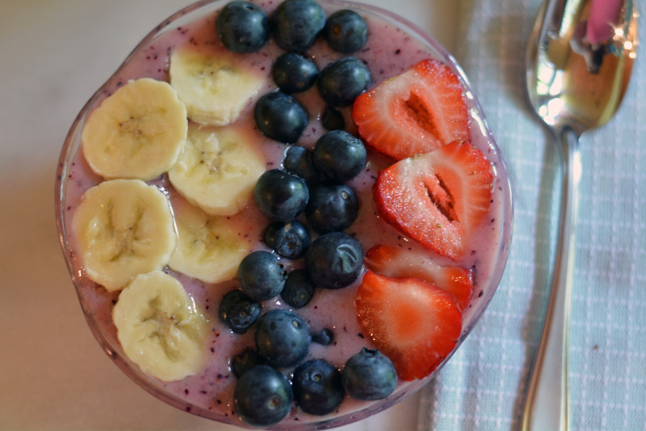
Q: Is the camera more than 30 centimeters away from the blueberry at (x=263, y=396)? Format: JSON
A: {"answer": false}
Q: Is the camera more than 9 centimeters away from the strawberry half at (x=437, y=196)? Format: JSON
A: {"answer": true}
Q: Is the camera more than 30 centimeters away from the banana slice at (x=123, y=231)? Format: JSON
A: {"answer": false}
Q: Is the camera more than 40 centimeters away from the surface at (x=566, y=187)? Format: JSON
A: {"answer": false}
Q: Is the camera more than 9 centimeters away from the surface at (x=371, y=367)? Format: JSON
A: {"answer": true}
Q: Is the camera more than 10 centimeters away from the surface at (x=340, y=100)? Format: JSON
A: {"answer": true}
